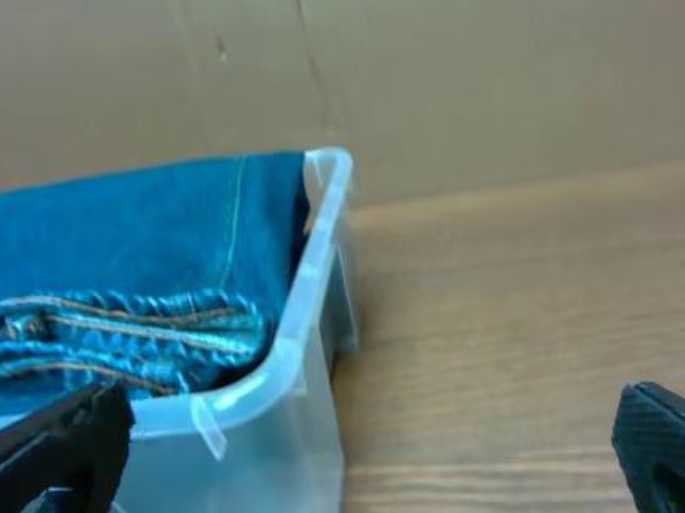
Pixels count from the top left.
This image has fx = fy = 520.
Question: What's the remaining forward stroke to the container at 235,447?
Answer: The container at 235,447: 8.5 cm.

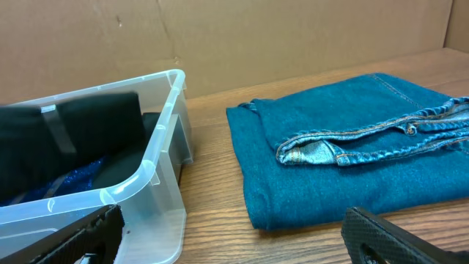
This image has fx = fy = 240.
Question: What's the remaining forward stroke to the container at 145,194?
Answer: The container at 145,194: 8.7 cm.

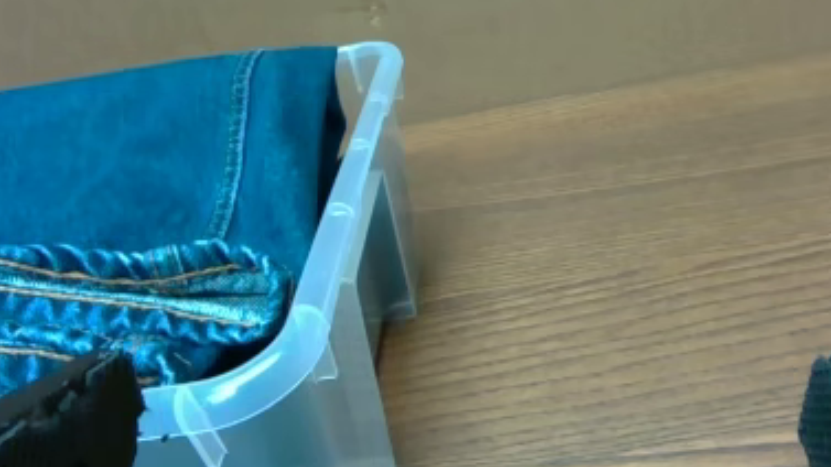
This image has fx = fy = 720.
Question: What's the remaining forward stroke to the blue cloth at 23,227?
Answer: The blue cloth at 23,227: 20.2 cm.

